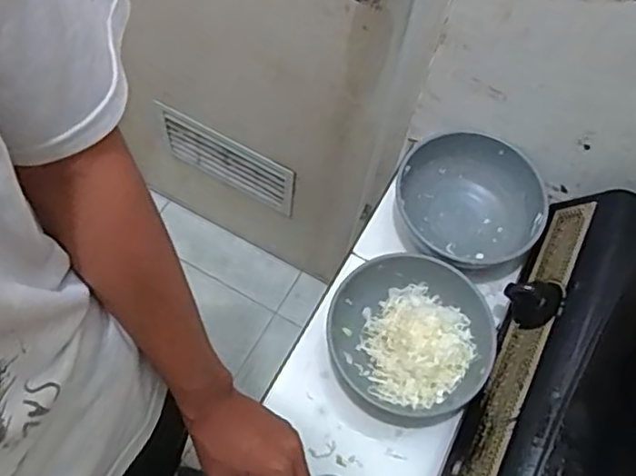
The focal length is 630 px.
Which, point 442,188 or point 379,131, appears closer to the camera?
point 442,188

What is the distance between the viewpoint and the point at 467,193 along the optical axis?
29.23 inches

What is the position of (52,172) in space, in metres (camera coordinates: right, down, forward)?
(-0.152, -0.038, 0.363)

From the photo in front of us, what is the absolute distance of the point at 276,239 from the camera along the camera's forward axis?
1.427 metres

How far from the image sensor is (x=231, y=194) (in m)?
1.391

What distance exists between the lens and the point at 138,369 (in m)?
0.498

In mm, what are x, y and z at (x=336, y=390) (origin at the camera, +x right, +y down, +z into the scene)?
(19, 156, 651)

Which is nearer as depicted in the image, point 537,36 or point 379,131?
point 537,36

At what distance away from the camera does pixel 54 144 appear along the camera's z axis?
34.6 cm

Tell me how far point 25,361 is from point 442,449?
0.410 meters

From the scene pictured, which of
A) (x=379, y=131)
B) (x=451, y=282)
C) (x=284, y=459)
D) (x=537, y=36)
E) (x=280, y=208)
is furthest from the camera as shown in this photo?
(x=280, y=208)

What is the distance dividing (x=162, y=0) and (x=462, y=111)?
581 millimetres

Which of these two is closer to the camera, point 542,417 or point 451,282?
point 542,417

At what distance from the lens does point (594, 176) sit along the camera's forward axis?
0.679 m

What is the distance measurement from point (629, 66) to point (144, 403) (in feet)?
1.641

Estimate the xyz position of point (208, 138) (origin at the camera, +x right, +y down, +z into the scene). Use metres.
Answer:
(-0.221, -0.201, 1.277)

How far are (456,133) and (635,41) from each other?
22.3 cm

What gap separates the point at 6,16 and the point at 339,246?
3.475ft

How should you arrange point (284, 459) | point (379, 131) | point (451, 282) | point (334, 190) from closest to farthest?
point (284, 459) → point (451, 282) → point (379, 131) → point (334, 190)

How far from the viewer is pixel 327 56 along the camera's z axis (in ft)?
2.930

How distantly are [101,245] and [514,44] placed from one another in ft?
1.368

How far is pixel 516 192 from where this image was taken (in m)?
0.709

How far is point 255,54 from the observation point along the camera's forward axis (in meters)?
0.993
